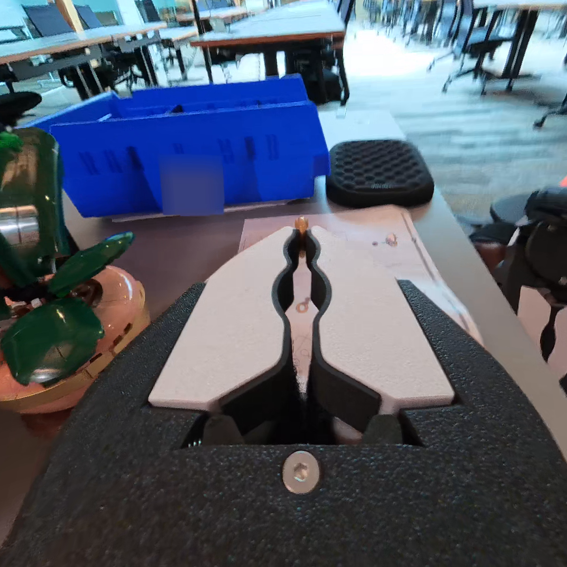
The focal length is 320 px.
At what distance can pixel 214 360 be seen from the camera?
0.075 m

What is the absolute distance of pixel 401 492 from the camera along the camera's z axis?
0.050 meters

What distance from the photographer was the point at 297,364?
0.214 meters

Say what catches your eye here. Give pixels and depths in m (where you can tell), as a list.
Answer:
- table (177, 250): 0.324 m
- lego plant model (45, 332): 0.137 m
- tiny tan lego pin (301, 224)
- blue bin (185, 152)
- open instruction booklet (406, 244): 0.289 m

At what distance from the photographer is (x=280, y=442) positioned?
0.594 ft

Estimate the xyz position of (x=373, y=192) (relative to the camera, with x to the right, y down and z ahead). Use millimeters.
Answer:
(101, -102, 334)

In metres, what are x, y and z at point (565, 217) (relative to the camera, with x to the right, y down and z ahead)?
(0.224, -0.053, 0.234)

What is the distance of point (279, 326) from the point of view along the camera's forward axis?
82 mm

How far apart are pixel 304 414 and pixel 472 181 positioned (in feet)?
6.471

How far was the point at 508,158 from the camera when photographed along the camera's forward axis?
6.094 feet

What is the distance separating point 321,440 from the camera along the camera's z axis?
0.179 metres

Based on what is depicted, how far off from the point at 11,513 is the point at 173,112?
0.434m

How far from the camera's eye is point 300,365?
212 millimetres

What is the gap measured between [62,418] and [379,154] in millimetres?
407
